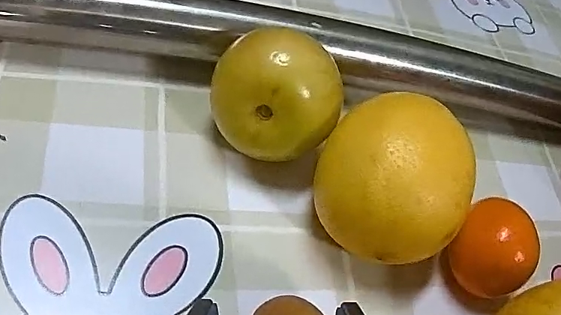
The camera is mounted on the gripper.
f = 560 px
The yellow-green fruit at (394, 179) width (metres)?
Around 0.053 m
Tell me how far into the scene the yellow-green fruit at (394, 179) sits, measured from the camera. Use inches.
Around 6.6 in
